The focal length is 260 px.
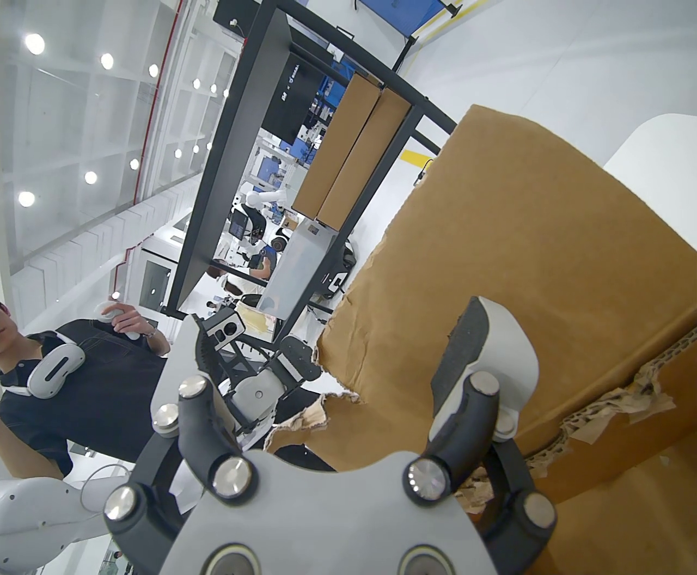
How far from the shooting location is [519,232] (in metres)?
0.105

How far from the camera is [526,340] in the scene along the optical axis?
0.080m

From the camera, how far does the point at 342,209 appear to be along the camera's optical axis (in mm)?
594

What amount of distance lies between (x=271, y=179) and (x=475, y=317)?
4.087 metres

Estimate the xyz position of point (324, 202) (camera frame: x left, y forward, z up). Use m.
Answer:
(0.044, 0.597, 0.186)

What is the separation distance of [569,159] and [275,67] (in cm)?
75.9

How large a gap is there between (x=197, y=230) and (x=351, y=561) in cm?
68.8

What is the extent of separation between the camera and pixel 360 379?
0.166 metres

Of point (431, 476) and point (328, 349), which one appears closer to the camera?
point (431, 476)

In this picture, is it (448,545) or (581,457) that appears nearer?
(448,545)

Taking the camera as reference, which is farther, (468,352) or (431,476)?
(468,352)

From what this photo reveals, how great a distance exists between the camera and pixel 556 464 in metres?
0.146

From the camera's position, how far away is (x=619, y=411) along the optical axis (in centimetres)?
11.4

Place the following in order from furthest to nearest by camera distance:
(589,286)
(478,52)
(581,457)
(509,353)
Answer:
(478,52)
(581,457)
(589,286)
(509,353)

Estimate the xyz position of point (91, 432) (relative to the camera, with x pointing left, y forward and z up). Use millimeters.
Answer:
(603, 595, -350)

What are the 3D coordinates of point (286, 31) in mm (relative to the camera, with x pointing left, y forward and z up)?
(127, 552, 570)

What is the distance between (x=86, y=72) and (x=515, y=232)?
4.586 m

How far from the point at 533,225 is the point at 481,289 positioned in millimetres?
33

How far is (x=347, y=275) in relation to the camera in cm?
212.8

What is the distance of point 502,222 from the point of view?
0.348 feet

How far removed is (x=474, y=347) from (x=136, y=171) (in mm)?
5749

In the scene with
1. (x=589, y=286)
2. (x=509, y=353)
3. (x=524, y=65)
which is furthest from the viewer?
(x=524, y=65)

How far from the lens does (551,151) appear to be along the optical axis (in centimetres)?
9.4
